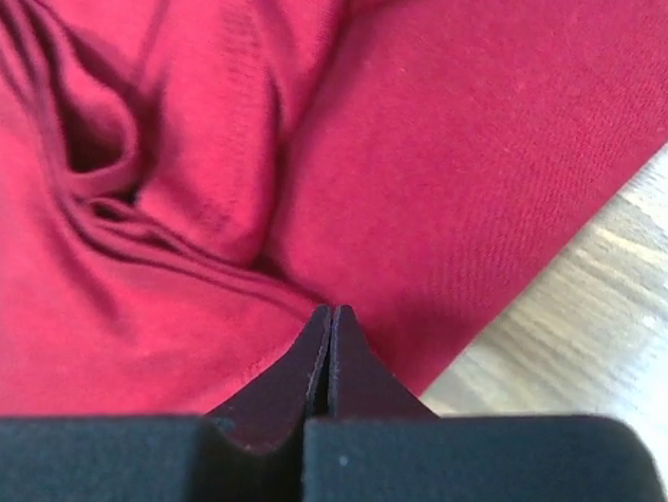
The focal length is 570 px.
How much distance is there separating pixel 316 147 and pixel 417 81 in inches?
1.45

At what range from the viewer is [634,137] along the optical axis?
14.0 cm

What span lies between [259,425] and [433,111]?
0.364 ft

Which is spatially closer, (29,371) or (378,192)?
(378,192)

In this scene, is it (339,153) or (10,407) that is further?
(10,407)

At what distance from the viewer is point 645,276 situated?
14.8 centimetres

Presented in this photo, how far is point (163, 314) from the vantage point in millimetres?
205

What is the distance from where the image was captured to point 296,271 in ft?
0.62

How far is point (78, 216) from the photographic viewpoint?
191 millimetres

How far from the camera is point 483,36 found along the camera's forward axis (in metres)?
0.15

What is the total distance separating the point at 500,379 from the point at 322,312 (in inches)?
2.64

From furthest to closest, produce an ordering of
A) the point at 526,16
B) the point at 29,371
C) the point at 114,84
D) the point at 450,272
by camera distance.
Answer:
1. the point at 29,371
2. the point at 114,84
3. the point at 450,272
4. the point at 526,16

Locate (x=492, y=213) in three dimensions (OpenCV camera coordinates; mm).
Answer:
(45, -11, 159)

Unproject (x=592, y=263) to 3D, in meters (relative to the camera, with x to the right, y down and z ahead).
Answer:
(0.071, 0.004, 0.153)

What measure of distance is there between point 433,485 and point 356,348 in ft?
0.27

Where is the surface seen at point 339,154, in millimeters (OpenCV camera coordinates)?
(2, -29, 173)

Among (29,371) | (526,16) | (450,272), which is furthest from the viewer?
(29,371)

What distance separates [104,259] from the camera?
20.1 cm

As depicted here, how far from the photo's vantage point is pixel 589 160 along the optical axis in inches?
5.74

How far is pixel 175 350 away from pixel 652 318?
0.16 m

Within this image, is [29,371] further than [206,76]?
Yes

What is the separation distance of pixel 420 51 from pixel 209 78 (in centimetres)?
6.4

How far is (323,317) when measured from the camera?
137 mm
